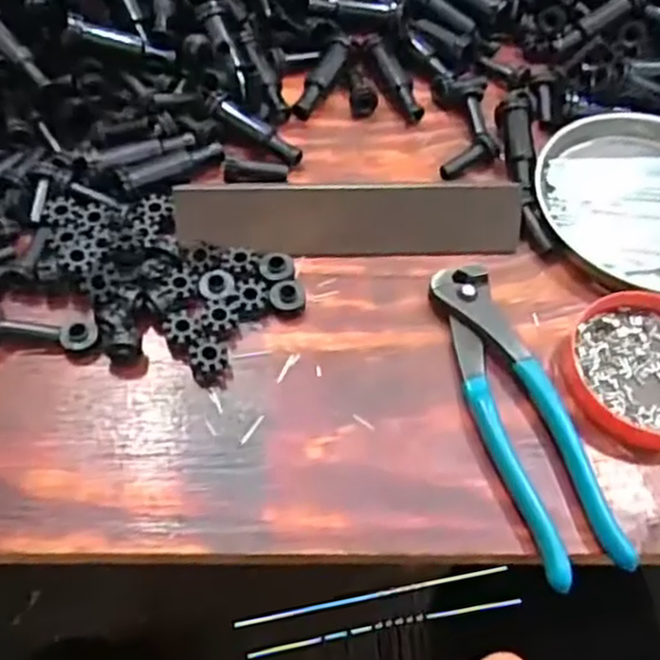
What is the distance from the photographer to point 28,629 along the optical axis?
103.9cm

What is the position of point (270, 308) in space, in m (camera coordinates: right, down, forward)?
(-0.031, -0.011, 0.399)

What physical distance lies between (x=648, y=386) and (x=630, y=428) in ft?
0.10

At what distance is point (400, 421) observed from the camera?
374 mm

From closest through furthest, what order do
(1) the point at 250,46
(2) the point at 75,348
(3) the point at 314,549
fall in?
(3) the point at 314,549 < (2) the point at 75,348 < (1) the point at 250,46

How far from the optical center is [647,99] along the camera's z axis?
19.30 inches

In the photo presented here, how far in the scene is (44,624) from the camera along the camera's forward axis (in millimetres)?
1035

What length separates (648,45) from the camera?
500mm

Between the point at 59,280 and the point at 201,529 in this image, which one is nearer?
the point at 201,529

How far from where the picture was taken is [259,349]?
1.274ft

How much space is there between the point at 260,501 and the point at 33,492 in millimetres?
103

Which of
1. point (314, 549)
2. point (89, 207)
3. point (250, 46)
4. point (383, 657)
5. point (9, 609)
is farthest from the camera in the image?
point (9, 609)

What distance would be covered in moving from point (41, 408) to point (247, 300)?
11.4 centimetres

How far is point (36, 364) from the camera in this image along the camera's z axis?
37.8 centimetres

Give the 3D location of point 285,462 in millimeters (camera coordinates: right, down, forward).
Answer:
(-21, 61, 354)

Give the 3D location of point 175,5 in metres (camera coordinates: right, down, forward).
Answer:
(-0.100, -0.212, 0.481)

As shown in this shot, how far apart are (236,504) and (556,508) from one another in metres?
0.15

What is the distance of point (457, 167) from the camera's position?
1.498 feet

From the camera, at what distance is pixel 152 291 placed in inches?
15.11

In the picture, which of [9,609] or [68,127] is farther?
[9,609]

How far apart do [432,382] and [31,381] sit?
20.1 cm

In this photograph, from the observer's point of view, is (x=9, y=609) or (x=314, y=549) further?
(x=9, y=609)

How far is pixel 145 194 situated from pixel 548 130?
0.26 m
